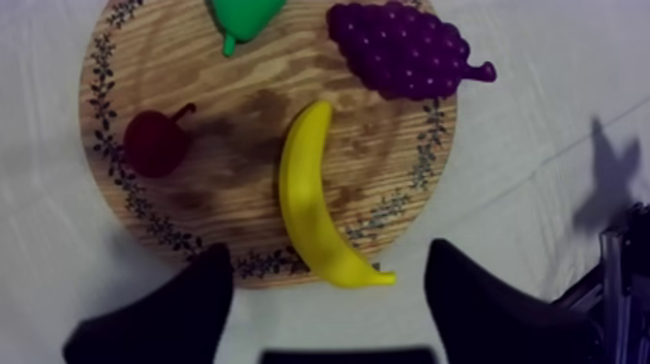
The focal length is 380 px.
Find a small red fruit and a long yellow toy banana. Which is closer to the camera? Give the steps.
Small red fruit: pixel (154, 143), depth ~ 24.8 cm
Long yellow toy banana: pixel (309, 198), depth ~ 27.8 cm
Compare the depths: 24.8 < 27.8
Closer: small red fruit
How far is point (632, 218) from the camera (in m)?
0.376
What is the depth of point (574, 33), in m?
0.359
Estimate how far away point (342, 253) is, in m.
0.288
